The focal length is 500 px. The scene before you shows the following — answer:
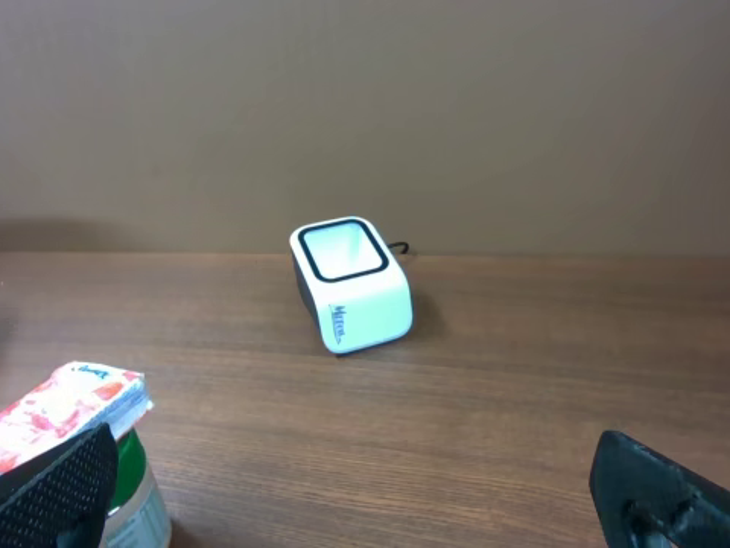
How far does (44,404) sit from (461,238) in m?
0.484

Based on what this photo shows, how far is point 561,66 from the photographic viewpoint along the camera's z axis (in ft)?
1.666

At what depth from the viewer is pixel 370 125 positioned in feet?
1.895

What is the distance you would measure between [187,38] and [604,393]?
1.880 feet

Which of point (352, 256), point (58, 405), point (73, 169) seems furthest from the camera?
point (73, 169)

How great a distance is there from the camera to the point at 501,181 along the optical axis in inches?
22.70

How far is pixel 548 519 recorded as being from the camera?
0.286 metres

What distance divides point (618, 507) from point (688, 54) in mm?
540

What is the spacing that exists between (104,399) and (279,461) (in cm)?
13.9

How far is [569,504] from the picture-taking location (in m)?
0.294

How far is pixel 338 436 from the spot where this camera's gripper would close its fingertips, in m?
0.279

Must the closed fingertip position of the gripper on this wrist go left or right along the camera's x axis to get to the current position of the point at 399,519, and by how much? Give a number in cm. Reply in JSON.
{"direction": "right", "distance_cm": 2.3}

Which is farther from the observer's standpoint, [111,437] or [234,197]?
[234,197]

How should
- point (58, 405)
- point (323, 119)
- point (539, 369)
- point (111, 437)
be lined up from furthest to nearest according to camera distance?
1. point (323, 119)
2. point (539, 369)
3. point (58, 405)
4. point (111, 437)

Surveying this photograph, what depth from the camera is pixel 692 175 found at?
1.739ft

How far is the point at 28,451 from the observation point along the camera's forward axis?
8.47 inches

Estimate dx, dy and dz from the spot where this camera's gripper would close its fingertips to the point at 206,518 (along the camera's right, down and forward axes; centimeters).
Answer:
(-9.7, 11.7, 20.8)

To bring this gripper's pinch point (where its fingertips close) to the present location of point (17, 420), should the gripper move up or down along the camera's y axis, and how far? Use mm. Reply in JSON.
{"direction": "down", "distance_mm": 36}

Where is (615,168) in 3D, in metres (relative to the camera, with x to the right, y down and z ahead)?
(0.274, -0.116, 0.543)

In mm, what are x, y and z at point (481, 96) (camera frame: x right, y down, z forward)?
(127, -193, 538)

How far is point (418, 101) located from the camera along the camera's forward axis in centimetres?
55.4

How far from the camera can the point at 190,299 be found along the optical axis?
579 mm

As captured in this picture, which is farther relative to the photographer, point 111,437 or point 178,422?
point 178,422

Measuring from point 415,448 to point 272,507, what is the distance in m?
0.103

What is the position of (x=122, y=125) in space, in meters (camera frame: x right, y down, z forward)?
(-0.323, -0.198, 0.646)

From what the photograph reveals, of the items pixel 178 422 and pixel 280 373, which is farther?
pixel 280 373

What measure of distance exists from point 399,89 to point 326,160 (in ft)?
0.405
